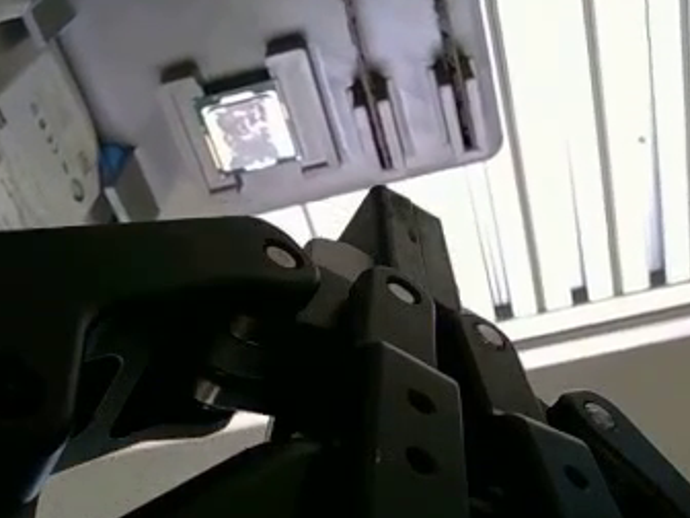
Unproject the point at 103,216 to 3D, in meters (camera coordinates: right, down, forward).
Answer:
(-0.101, -0.018, 0.343)

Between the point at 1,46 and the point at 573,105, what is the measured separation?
0.769 feet

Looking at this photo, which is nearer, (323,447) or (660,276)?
(323,447)

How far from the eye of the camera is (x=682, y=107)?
0.36 metres

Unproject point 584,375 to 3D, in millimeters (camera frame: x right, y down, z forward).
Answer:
(133, 64, 448)

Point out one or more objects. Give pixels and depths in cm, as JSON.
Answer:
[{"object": "small silver processor chip", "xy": [253, 130], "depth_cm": 34.4}]

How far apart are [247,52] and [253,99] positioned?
0.066 ft

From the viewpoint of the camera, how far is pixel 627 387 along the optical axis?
17.81 inches

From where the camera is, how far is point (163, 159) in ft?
1.19

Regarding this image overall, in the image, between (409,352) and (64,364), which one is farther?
(409,352)

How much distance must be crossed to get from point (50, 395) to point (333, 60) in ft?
0.93

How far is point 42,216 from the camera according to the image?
29.5 cm

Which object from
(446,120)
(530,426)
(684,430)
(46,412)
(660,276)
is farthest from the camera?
(684,430)

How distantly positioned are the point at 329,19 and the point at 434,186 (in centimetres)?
9.3

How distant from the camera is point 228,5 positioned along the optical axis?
328 mm

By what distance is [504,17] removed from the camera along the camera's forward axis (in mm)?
338

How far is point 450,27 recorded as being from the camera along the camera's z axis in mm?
332

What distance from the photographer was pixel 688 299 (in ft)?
1.37
